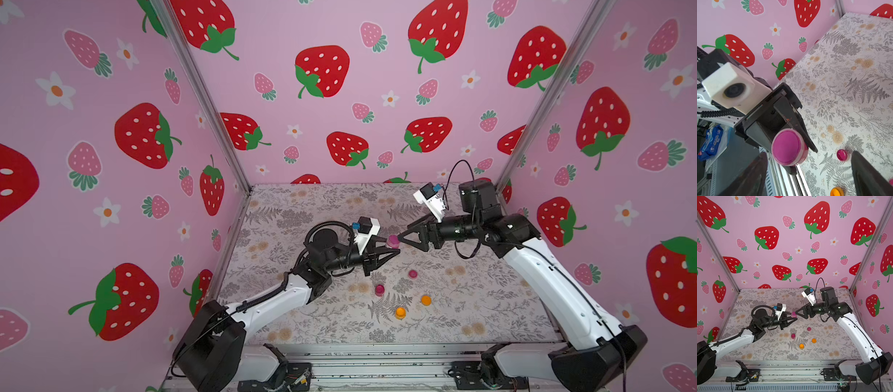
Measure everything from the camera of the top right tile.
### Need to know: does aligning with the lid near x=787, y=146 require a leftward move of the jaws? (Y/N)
Y

